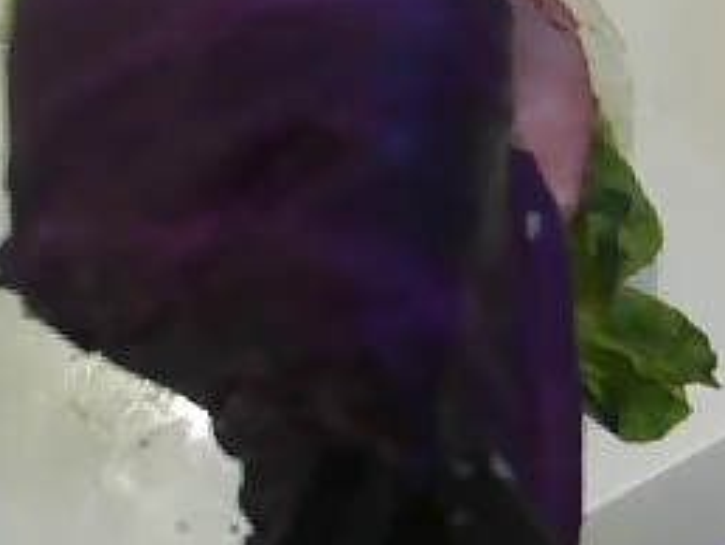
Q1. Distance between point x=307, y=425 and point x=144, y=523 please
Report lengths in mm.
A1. 159 millimeters

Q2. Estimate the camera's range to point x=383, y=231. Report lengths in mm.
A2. 107 millimeters

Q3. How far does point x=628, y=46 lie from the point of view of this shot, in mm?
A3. 256 millimeters

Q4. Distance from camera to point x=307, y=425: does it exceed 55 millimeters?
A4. yes

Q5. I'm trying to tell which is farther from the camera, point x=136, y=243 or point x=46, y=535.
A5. point x=46, y=535

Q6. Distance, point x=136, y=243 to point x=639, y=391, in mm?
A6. 138 millimeters

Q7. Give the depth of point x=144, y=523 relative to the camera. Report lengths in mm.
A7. 263 millimeters

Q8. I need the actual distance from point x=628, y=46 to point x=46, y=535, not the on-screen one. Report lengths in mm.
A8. 142 millimeters

